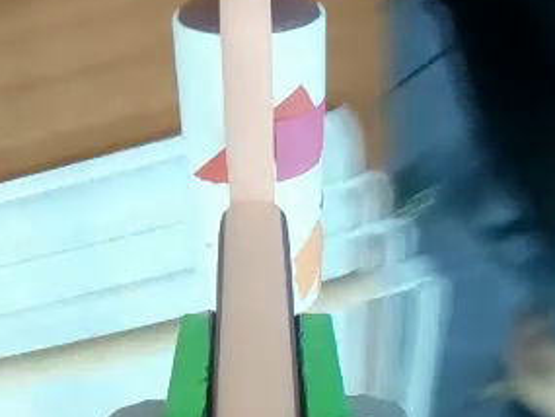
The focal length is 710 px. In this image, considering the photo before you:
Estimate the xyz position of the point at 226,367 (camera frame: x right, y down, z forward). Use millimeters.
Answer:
(-9, 29, 125)

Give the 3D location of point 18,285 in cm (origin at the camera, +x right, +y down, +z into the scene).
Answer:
(-16.6, 5.1, 43.1)

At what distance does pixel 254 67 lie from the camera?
15.8 cm

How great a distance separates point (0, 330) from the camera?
0.451 m

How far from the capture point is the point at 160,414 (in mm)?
119

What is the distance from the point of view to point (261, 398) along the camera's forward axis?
0.119 meters

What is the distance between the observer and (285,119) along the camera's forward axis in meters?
0.184

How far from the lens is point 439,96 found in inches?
58.47

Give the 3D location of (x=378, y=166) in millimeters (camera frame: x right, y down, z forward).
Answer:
(66, -27, 454)

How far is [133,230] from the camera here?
0.428 meters

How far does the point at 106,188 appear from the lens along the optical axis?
15.89 inches

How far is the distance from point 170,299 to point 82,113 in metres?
0.156

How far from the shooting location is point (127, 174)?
402mm
